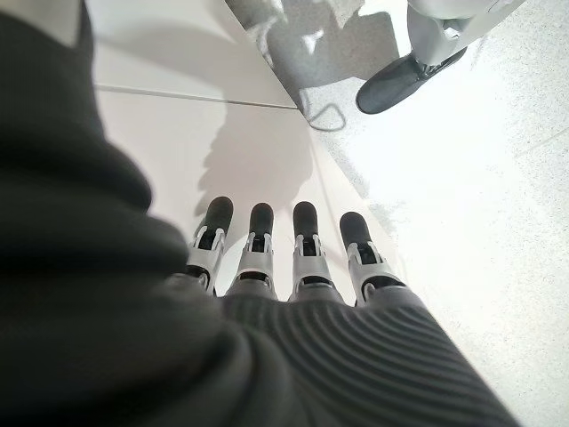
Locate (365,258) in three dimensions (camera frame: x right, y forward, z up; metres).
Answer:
(0.039, 0.100, -0.016)

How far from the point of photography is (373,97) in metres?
0.449

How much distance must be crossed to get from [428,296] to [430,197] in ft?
0.693

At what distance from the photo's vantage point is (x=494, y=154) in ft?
1.432

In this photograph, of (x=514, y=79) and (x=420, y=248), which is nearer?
(x=514, y=79)

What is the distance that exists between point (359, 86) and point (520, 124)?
0.850 ft

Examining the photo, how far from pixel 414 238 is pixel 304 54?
408 mm

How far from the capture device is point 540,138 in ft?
1.338

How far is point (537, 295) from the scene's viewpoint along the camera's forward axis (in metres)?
0.480

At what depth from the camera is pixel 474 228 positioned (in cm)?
48.1

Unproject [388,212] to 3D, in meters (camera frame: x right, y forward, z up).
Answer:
(0.251, 0.521, 0.010)

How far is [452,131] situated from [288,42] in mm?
326

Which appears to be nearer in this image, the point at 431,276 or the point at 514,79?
the point at 514,79

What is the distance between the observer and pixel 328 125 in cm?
50.6

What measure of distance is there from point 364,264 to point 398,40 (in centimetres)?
49.1

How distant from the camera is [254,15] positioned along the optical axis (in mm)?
475

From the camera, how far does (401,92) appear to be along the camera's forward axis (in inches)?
16.83

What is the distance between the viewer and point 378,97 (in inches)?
17.55

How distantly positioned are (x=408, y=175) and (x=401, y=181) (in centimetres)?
1.6

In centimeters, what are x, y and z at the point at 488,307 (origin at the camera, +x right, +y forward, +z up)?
(44.6, 51.5, -17.8)
